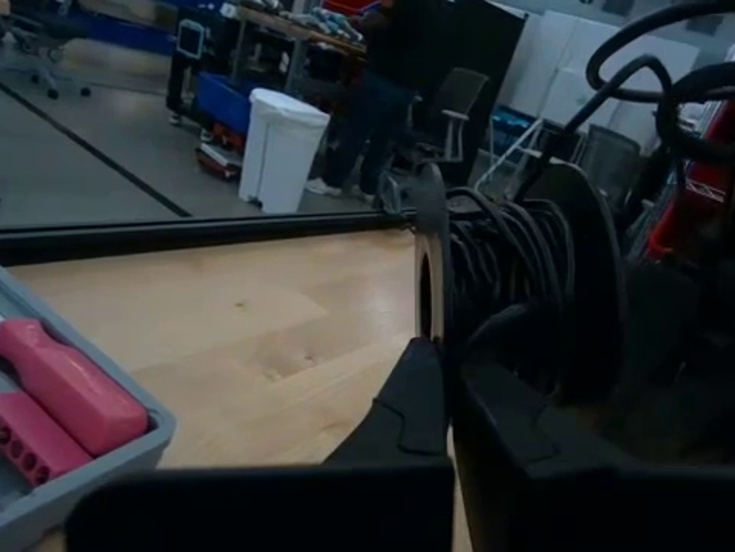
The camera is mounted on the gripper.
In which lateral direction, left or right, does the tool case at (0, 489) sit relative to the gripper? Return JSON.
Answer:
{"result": "left"}
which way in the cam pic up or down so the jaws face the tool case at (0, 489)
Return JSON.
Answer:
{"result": "down"}
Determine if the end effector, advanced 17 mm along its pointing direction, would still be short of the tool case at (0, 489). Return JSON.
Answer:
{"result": true}
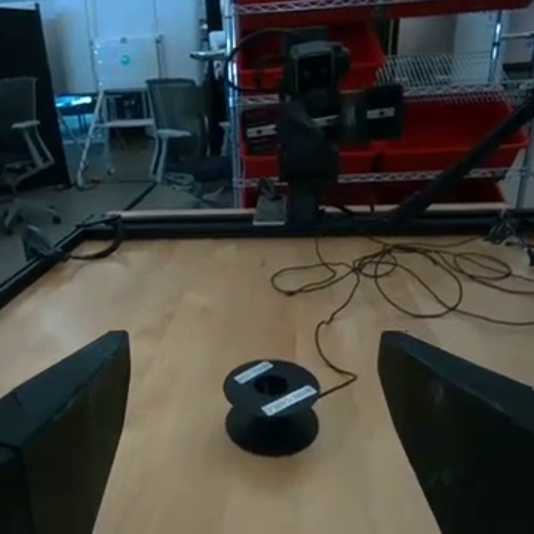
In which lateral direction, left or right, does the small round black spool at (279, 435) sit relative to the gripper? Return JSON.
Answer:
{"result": "right"}
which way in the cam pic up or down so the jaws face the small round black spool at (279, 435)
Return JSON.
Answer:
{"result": "down"}
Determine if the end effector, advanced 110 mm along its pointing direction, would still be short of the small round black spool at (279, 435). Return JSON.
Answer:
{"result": true}
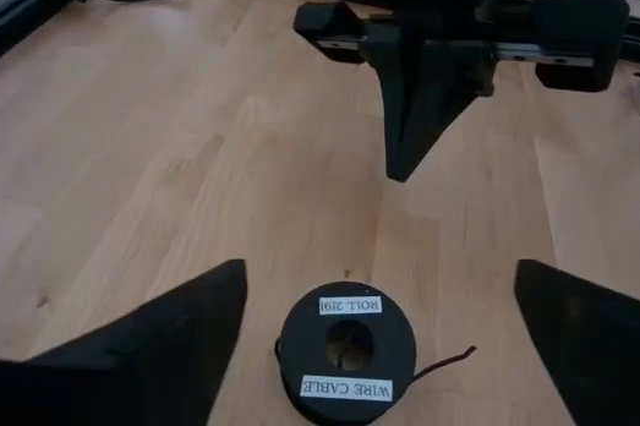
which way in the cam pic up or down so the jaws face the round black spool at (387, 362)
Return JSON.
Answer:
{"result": "down"}
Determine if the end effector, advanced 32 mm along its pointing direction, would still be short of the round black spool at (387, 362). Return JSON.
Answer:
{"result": true}
